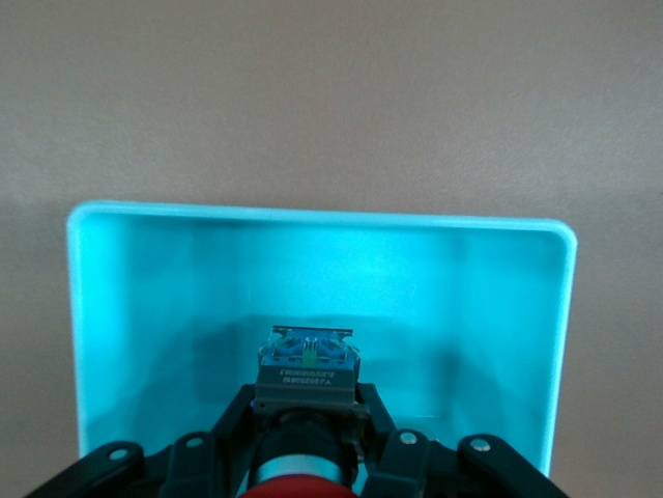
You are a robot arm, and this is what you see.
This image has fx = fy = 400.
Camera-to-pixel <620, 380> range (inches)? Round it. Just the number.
7
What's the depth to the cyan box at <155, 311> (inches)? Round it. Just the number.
6
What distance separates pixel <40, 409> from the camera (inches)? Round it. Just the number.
8
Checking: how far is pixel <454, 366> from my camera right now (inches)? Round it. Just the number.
7
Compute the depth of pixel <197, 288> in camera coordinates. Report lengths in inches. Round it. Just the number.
7
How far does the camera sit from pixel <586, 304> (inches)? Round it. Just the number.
7
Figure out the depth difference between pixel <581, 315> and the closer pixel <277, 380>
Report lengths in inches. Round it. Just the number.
2
